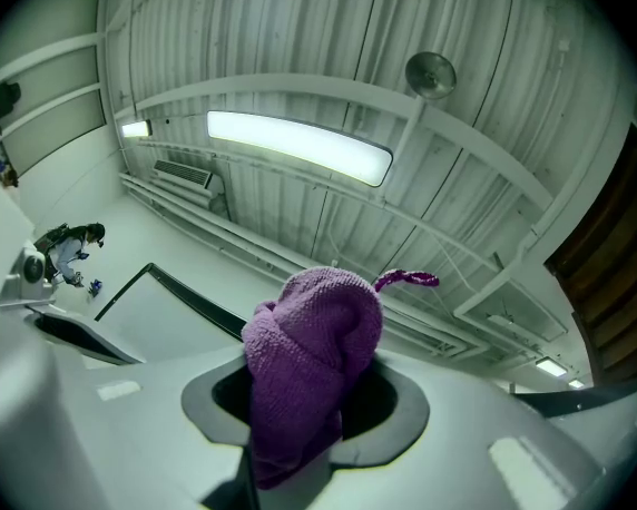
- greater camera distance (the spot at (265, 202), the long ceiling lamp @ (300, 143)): The spot at (265, 202)
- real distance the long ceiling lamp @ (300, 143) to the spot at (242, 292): 1.46 meters
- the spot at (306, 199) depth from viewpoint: 1.41 meters
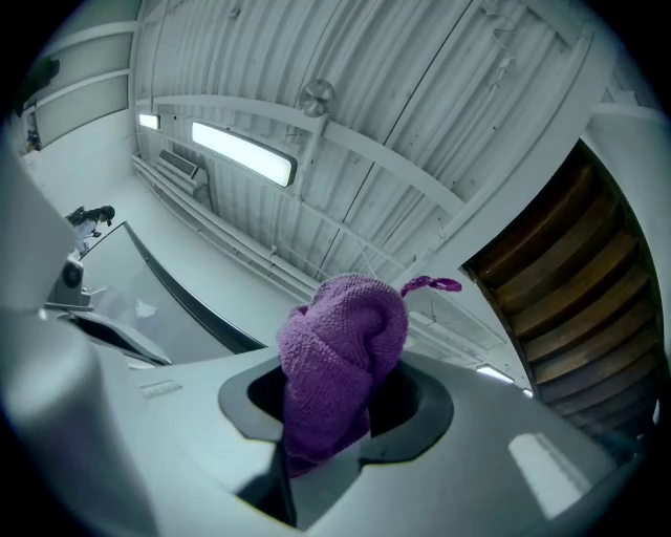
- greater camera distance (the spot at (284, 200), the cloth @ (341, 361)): The spot at (284, 200)
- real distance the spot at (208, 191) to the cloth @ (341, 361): 2.67 meters
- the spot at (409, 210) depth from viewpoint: 1.07 meters
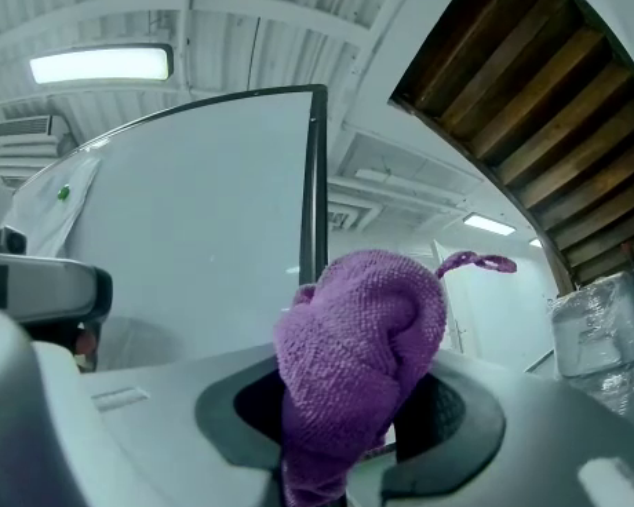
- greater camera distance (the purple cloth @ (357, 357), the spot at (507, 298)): The spot at (507, 298)
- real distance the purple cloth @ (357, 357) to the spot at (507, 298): 3.99 meters
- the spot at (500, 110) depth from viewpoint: 0.81 meters
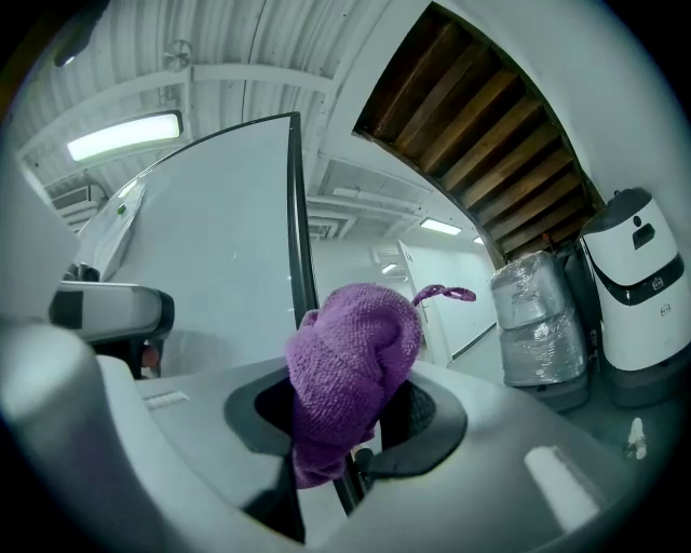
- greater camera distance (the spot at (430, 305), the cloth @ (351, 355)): The spot at (430, 305)
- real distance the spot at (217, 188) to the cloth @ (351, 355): 0.26 meters
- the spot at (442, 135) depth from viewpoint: 0.98 meters
